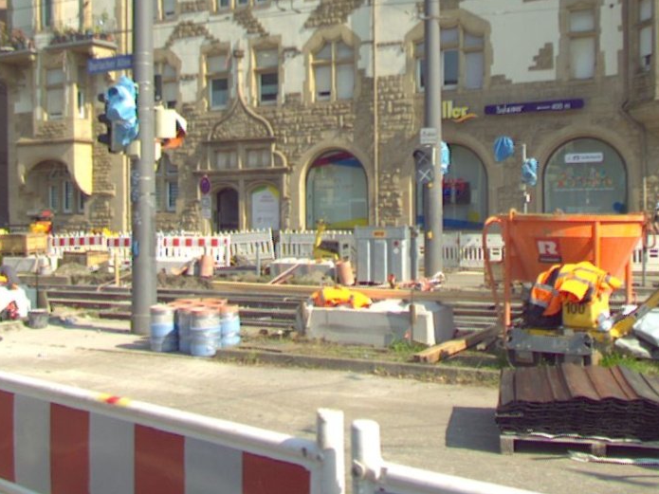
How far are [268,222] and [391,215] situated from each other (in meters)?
5.14

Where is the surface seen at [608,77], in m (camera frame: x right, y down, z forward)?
(8.11, -4.85, 28.18)

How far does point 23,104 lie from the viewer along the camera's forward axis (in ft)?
130

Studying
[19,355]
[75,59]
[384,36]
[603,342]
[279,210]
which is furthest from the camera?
[75,59]

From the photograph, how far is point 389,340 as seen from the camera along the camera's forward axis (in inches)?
403

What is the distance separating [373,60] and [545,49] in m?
5.78

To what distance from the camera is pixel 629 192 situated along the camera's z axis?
1111 inches

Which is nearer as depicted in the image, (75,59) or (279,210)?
(279,210)

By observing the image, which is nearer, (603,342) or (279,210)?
(603,342)

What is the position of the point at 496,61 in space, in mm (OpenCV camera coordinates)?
(5171, -5635, 29788)

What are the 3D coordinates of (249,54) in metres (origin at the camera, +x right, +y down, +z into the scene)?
(-2.93, -6.84, 34.21)

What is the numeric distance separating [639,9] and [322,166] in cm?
1146

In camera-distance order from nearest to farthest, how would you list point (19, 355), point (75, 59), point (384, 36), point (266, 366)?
point (266, 366) < point (19, 355) < point (384, 36) < point (75, 59)

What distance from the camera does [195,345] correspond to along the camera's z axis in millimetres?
10368

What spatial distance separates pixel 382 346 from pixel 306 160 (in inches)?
916

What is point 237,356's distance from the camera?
10.2 m

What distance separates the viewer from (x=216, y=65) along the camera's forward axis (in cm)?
3526

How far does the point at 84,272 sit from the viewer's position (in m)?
24.6

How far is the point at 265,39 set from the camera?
3388cm

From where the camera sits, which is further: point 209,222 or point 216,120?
point 216,120

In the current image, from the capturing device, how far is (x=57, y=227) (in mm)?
38673

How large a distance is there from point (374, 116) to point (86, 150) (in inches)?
492

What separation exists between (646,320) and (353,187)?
978 inches
